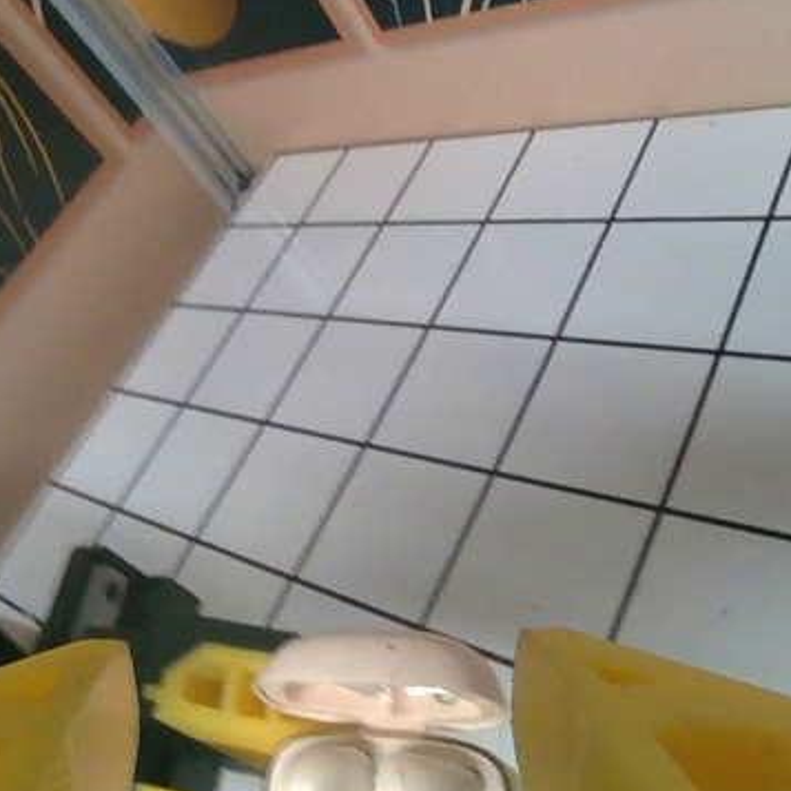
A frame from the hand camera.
distance from fingertips to the charging case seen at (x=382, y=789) (centimeters) = 9.0
